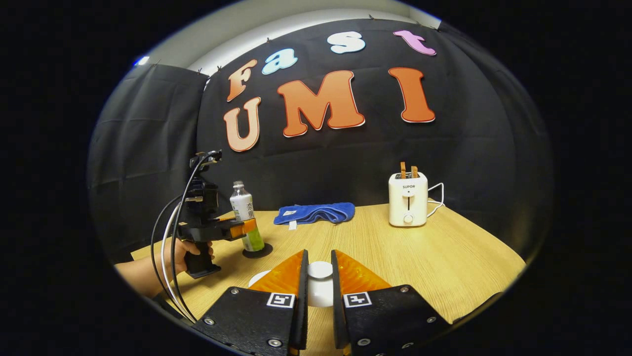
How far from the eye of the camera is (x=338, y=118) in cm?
59.5

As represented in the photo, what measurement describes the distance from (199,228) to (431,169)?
738 mm

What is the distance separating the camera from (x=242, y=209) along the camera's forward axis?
1.122ft

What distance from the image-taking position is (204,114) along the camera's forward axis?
888 millimetres

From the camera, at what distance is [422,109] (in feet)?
1.469

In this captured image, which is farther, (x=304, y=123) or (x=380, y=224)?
(x=304, y=123)

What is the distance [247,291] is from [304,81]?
82.9 cm

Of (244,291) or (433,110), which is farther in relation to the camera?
(433,110)

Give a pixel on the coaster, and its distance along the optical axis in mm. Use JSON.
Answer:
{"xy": [261, 252], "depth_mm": 372}

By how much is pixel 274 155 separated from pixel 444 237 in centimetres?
75.7

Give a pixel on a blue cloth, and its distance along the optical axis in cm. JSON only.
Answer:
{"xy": [316, 211], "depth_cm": 58.9}

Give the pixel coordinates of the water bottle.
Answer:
[245, 217]

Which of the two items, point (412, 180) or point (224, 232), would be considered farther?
point (412, 180)

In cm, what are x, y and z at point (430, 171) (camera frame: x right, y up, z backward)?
(45.3, 5.0, -51.3)

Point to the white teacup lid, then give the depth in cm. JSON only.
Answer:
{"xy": [320, 269], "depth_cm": 11.6}

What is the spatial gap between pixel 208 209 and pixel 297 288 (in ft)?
0.820

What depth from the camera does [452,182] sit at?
0.472m

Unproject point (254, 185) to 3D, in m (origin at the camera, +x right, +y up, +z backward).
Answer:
(-0.342, -0.014, -0.796)

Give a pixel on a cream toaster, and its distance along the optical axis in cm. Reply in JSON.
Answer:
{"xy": [408, 204], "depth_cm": 38.1}

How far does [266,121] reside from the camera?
0.705 metres

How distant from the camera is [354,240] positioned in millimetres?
399

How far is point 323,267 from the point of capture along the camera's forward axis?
118 millimetres
